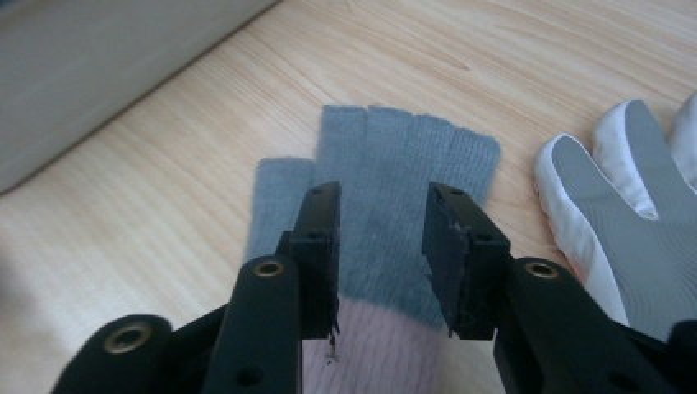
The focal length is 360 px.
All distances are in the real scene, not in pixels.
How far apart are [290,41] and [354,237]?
0.148 metres

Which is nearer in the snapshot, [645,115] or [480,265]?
[480,265]

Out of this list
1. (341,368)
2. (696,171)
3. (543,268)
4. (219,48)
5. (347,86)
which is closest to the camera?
(543,268)

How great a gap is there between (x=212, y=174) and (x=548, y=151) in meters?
0.163

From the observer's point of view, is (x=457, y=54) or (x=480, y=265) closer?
(x=480, y=265)

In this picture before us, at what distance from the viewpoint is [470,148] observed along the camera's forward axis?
0.180 meters

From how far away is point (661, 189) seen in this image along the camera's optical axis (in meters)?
0.143

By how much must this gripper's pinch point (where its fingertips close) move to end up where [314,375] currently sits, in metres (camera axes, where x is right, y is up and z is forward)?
(-0.020, -0.053, 0.006)

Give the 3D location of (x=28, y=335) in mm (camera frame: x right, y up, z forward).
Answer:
(-135, -59, 150)

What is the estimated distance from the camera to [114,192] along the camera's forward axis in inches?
7.21

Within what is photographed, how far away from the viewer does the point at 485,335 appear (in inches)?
3.11

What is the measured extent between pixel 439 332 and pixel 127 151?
0.185m

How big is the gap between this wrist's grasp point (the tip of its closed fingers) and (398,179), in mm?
64

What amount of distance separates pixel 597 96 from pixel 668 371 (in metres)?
0.192

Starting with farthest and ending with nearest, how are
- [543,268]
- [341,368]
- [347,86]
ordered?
[347,86], [341,368], [543,268]

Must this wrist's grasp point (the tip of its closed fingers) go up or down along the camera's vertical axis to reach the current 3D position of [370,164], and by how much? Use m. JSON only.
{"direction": "up", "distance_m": 0.022}

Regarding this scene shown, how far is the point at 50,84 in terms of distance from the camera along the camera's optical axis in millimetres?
169

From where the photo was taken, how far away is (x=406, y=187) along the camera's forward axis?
0.171 m

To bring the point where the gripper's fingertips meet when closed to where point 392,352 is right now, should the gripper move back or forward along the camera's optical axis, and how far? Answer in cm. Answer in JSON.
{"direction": "forward", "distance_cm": 2.5}

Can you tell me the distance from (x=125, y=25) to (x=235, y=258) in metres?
0.132

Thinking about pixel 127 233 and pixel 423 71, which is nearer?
pixel 127 233

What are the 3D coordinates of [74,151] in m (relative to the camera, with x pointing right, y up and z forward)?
(-0.152, 0.025, 0.197)

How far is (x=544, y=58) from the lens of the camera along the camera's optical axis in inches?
8.62

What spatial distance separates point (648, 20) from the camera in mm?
232

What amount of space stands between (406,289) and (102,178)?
0.547 feet

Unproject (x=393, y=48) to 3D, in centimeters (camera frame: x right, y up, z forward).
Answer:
(2.9, 9.5, 22.8)

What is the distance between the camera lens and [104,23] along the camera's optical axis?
17.2 centimetres
